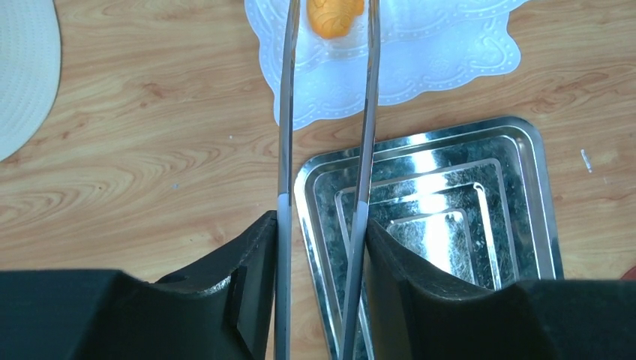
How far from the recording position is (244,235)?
110 mm

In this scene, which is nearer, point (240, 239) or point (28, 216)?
point (240, 239)

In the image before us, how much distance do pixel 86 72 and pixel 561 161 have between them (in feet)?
1.707

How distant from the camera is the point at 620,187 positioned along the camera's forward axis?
13.30 inches

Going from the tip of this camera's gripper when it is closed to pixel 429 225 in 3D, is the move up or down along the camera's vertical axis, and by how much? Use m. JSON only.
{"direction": "down", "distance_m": 0.027}

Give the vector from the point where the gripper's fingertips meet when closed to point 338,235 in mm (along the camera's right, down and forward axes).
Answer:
(17, 38, 203)

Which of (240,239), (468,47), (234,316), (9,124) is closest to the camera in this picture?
(234,316)

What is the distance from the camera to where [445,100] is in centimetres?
33.9

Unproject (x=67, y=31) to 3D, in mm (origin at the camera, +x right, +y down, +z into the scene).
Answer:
(-278, -165, 347)

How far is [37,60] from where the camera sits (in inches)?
13.44

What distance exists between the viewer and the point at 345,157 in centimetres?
34.0

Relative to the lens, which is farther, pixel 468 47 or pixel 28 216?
pixel 28 216

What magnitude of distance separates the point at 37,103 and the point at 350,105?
34.0 cm

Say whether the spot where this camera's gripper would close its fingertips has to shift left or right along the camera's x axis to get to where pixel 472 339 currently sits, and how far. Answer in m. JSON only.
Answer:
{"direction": "right", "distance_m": 0.020}

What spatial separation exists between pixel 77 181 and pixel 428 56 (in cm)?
40.3

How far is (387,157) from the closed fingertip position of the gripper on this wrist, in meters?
0.211

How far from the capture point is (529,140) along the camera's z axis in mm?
330

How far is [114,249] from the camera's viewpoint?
0.364 m

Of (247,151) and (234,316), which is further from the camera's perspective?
(247,151)

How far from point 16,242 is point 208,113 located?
27.0 cm

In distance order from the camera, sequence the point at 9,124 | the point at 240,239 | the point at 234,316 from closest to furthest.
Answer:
the point at 234,316
the point at 240,239
the point at 9,124

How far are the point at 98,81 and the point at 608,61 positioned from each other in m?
0.540

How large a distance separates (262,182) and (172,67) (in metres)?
0.157

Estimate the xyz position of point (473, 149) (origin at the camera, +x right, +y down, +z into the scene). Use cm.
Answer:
(15.8, -3.6, 34.0)

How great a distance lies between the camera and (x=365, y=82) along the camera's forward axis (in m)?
0.330

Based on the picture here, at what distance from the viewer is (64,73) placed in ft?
1.150

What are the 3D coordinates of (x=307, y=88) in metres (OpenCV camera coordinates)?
(-0.016, -0.097, 0.333)
